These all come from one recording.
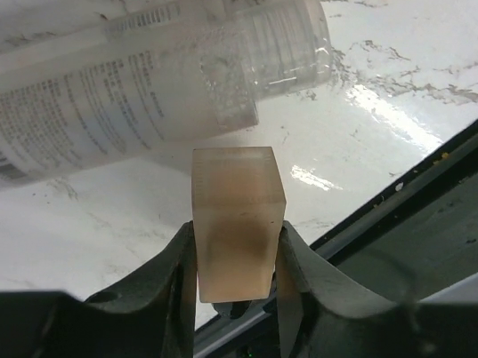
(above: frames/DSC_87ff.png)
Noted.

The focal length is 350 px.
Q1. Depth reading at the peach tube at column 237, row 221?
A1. 12.4cm.

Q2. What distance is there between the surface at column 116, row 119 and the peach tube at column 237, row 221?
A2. 5.4cm.

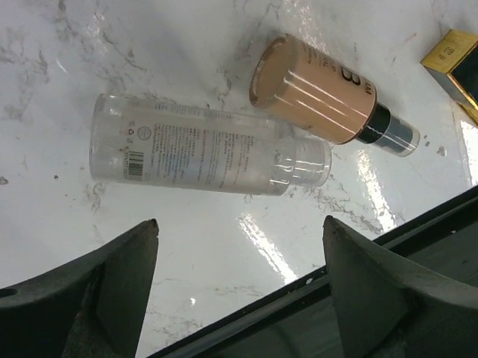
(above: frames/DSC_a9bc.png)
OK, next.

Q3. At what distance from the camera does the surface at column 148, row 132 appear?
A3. 15.0cm.

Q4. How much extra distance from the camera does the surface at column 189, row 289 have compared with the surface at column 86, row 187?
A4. 5.9cm.

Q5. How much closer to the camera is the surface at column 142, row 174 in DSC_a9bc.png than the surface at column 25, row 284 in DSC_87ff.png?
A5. 6.7cm.

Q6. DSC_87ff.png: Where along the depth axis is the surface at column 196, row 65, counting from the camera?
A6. 8.9cm.

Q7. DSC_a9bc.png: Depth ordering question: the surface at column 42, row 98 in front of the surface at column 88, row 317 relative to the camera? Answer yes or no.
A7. No.

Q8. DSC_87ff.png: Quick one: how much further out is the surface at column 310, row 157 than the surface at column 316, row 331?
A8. 9.9cm.

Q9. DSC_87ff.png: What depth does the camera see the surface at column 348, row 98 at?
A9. 14.6cm.

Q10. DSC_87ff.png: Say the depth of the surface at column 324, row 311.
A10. 6.3cm.

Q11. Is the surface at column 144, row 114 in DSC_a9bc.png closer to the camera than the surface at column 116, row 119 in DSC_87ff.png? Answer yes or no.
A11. No.

